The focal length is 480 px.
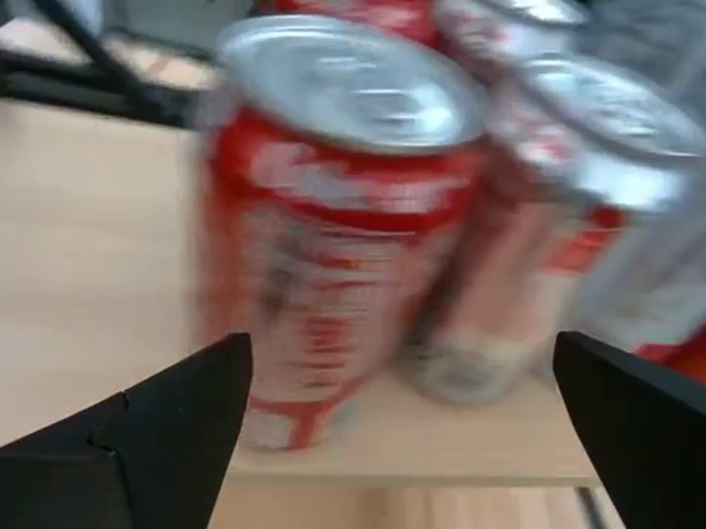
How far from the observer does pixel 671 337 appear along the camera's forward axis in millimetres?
182

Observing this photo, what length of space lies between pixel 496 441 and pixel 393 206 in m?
0.135

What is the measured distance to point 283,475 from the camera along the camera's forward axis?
0.530 feet

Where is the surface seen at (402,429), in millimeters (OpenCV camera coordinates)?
(20, 65, 187)

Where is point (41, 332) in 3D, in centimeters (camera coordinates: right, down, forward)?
(-11.2, 2.5, 17.3)

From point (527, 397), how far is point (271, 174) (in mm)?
168

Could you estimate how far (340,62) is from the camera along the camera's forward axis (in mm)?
122

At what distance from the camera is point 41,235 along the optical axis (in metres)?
0.202

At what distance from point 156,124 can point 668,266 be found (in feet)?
1.565

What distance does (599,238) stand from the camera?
5.51 inches

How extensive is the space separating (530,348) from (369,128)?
117 millimetres

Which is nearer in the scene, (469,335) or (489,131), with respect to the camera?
(489,131)

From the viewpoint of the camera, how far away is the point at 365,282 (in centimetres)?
11.8

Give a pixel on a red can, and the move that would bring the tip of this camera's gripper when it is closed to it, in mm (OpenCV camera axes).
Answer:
[324, 221], offset (-19, -28, -5)

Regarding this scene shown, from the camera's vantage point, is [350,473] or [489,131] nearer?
[489,131]

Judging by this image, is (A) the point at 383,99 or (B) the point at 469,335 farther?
(B) the point at 469,335

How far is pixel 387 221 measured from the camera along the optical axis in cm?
10.6

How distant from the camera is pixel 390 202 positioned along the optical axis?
0.104m
